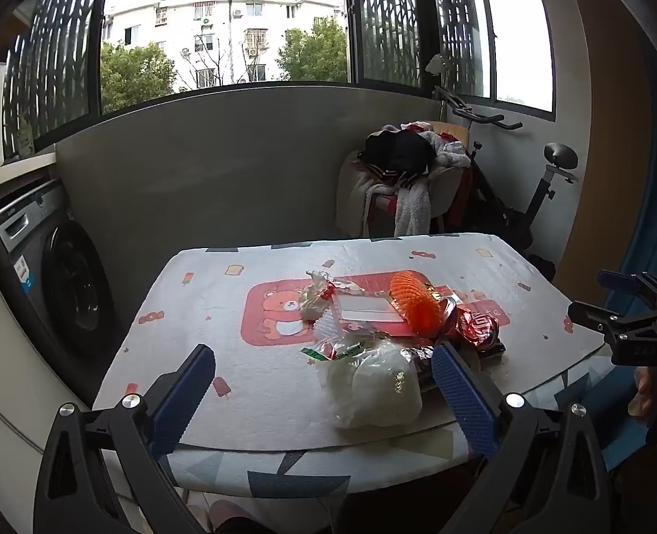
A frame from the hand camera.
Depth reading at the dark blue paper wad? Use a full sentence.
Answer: I don't see any dark blue paper wad in this image.
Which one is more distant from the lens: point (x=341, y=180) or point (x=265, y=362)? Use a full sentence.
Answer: Of point (x=341, y=180) and point (x=265, y=362), the one sitting further away is point (x=341, y=180).
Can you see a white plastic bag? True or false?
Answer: True
